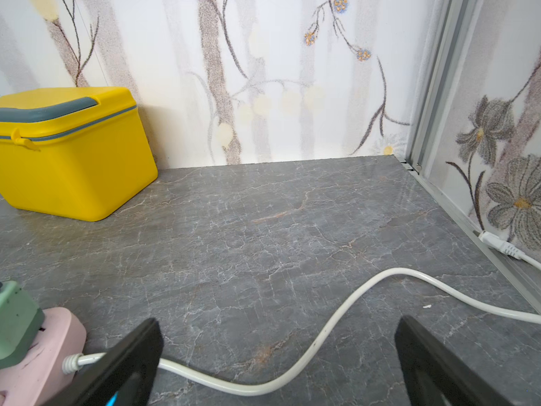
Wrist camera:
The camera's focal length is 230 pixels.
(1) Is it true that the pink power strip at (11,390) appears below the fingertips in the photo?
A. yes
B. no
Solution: A
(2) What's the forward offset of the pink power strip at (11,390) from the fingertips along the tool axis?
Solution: 0.027 meters
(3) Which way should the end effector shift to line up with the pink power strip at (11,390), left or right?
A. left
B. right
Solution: A
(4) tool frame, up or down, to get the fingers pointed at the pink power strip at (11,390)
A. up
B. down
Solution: B
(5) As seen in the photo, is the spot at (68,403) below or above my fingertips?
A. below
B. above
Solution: A
